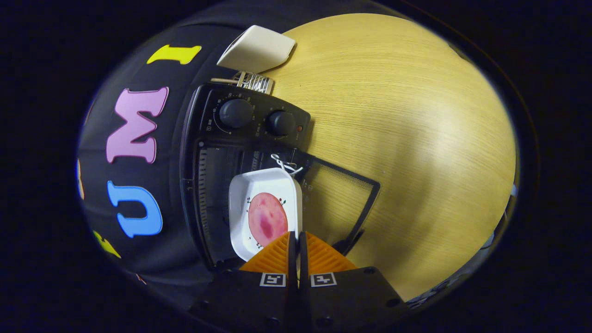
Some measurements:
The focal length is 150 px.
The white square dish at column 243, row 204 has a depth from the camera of 22.8 centimetres.
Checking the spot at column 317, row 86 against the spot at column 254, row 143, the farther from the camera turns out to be the spot at column 317, row 86.
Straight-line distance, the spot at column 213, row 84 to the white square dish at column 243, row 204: 20.1 centimetres.
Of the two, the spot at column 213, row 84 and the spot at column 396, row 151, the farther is the spot at column 396, row 151.
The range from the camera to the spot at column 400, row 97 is 15.0 centimetres.
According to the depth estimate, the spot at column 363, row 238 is 19.3 centimetres from the camera.
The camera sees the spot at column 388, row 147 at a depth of 17.4 centimetres.
